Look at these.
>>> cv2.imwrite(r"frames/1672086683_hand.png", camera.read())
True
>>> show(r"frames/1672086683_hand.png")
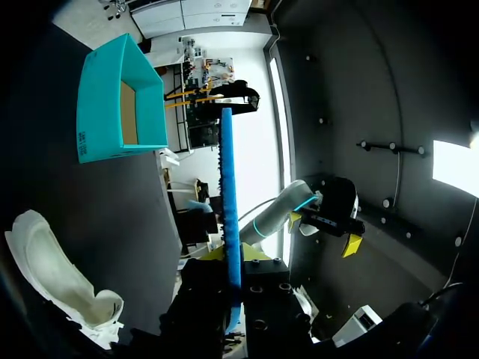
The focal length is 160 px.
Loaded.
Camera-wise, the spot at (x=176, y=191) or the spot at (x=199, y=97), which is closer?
spot at (x=199, y=97)

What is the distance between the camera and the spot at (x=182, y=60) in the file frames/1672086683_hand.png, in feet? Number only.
6.3

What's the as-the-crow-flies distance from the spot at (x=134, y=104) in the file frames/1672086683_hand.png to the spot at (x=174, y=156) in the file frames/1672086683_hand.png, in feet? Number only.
7.4

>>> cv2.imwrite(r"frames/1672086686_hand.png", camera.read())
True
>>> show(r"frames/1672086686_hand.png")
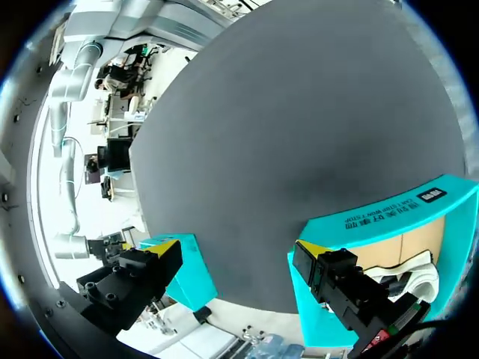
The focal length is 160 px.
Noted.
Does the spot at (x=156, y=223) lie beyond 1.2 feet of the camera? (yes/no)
yes

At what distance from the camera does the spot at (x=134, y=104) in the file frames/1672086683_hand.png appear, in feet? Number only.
1.6

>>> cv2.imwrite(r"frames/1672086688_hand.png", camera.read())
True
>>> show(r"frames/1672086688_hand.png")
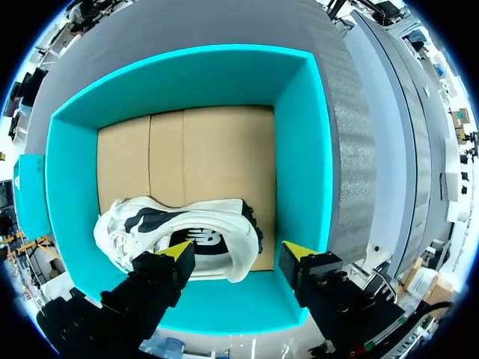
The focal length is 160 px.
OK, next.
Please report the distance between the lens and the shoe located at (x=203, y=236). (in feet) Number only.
0.7

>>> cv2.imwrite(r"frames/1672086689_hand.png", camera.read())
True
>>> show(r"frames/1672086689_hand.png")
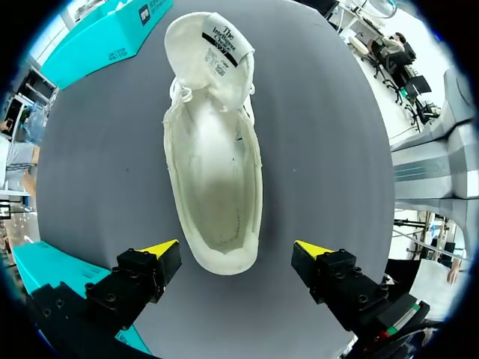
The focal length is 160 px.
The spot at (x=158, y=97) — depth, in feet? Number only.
0.7

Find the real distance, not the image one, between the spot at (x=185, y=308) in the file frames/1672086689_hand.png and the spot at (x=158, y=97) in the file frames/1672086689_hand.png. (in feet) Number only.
1.1

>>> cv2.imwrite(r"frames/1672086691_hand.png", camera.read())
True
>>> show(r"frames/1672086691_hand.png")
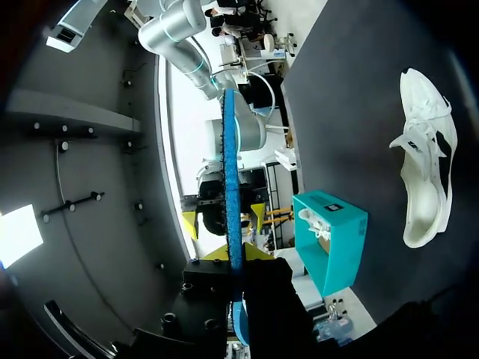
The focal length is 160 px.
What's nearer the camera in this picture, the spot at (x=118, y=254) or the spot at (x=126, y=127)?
spot at (x=118, y=254)

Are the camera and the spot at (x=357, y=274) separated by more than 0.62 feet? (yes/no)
yes

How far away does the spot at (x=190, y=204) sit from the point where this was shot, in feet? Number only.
0.8

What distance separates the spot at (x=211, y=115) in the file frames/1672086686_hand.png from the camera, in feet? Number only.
1.4

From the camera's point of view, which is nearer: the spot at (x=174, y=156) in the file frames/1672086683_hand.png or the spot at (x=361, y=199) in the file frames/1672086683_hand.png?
spot at (x=361, y=199) in the file frames/1672086683_hand.png

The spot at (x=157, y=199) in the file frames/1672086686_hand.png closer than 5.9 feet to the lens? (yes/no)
yes

